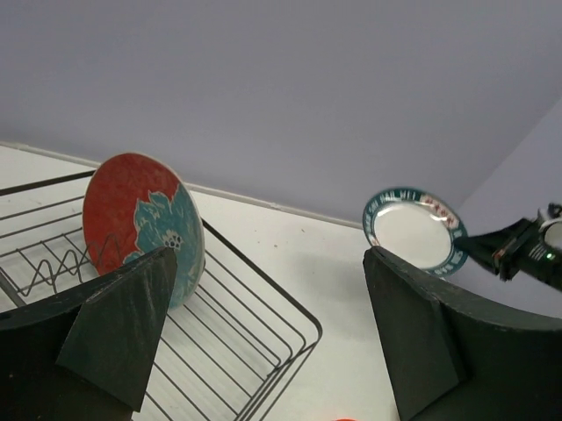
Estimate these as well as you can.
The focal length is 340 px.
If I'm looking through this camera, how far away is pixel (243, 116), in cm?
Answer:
Approximately 70.7 centimeters
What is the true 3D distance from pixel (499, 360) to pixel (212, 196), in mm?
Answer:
Approximately 747 millimeters
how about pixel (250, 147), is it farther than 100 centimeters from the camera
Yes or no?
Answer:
No
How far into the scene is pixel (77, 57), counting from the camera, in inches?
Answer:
Approximately 22.7 inches
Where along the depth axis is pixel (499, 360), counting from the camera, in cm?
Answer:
Approximately 6.0 centimeters
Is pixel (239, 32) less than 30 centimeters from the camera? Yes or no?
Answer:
No
